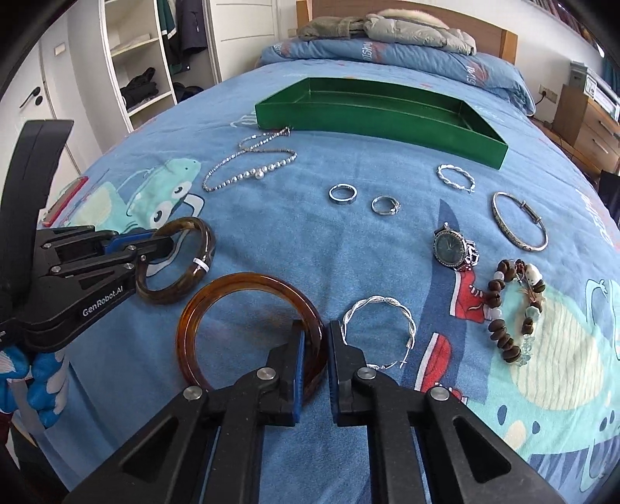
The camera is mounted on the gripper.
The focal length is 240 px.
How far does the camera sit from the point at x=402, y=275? 13.2 cm
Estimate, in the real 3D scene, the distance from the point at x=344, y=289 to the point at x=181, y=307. 10.2 cm
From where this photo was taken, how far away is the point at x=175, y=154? 26.0 cm
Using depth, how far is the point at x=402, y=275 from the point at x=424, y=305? 2.2 cm
